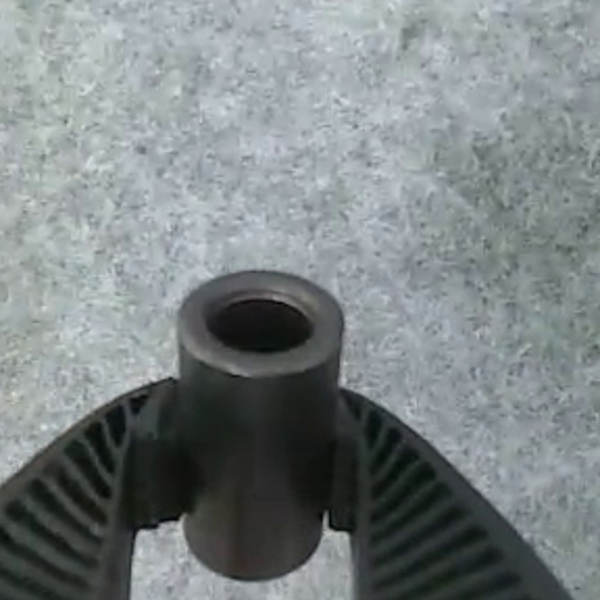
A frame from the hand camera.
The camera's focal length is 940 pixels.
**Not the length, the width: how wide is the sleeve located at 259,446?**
Somewhere near 2.0 centimetres.

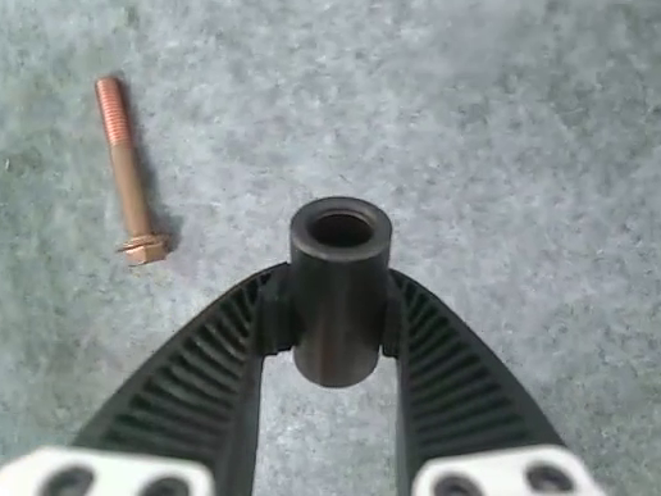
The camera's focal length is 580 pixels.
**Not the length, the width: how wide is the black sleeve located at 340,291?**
Somewhere near 2.0 centimetres.

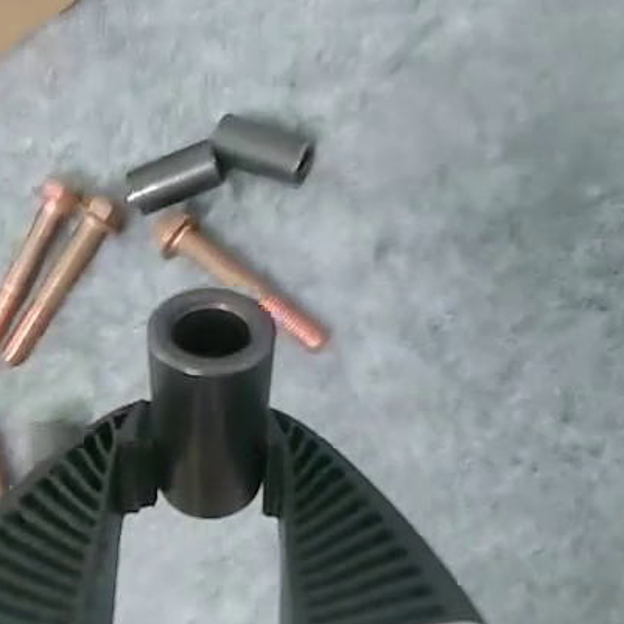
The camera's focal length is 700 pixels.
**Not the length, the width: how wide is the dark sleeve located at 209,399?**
Somewhere near 1.9 centimetres.

